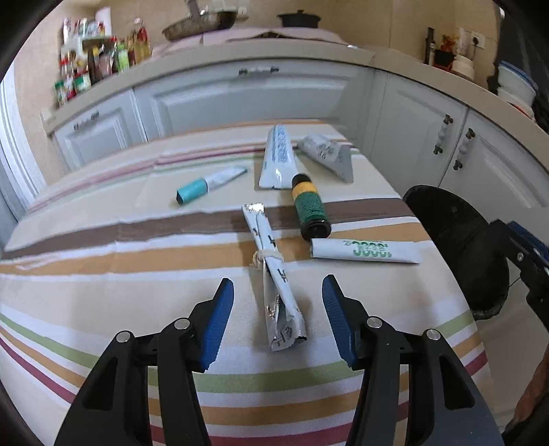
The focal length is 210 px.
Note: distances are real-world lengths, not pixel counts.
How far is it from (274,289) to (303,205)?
0.230 ft

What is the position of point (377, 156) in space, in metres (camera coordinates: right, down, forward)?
(0.383, -0.281, 0.706)

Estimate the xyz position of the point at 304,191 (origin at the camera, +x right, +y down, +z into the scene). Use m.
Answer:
(0.023, -0.032, 0.173)

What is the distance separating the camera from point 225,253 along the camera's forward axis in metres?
0.158

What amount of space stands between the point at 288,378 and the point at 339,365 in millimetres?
31

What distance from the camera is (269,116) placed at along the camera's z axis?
630 mm

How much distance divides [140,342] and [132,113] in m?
0.705

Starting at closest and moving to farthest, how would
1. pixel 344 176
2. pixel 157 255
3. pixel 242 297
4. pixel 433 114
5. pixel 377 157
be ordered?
pixel 242 297
pixel 157 255
pixel 344 176
pixel 433 114
pixel 377 157

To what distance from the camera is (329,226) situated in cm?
15.2

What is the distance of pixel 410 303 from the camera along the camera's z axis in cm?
12.3

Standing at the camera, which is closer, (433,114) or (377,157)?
(433,114)

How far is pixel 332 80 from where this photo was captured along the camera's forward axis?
0.558 meters

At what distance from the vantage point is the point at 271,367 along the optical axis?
0.335 ft

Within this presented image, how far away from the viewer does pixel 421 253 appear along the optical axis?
0.151 m

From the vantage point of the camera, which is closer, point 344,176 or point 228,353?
point 228,353

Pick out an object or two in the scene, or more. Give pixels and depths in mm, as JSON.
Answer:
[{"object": "green bottle", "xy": [308, 209], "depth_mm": 157}, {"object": "striped tablecloth", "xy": [102, 274], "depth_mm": 138}, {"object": "crumpled white tube", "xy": [274, 270], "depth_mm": 130}, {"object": "teal-capped tube", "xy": [205, 188], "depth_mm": 202}, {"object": "long white tube", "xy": [278, 157], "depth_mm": 222}, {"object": "folded packet", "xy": [326, 151], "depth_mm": 220}]

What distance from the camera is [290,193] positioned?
20.5cm

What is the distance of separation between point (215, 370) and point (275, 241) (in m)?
0.104
